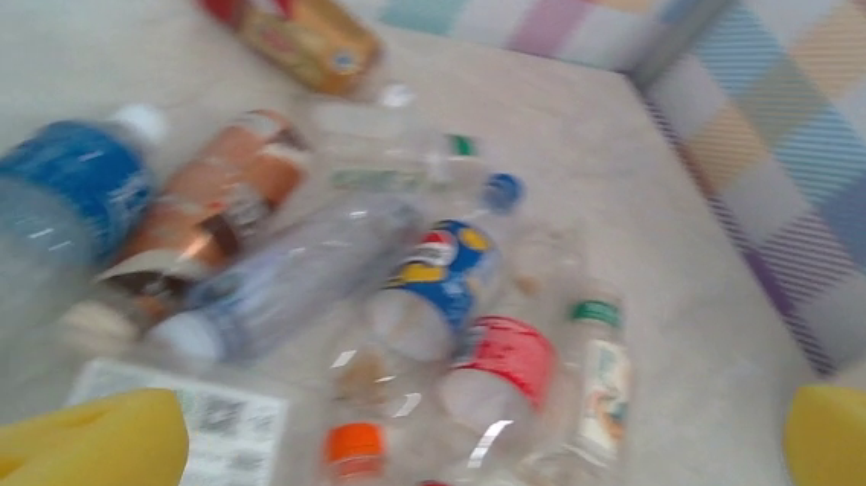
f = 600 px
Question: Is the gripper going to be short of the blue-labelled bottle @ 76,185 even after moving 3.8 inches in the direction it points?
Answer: yes

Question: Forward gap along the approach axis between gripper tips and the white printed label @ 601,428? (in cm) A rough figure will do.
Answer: 19 centimetres

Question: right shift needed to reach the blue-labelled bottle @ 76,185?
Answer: no

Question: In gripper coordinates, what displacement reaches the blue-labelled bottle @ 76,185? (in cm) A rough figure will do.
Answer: left 19 centimetres, down 5 centimetres and forward 19 centimetres

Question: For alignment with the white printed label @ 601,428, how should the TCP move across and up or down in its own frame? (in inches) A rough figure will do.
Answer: right 3 inches and down 8 inches

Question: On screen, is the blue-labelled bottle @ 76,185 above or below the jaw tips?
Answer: above

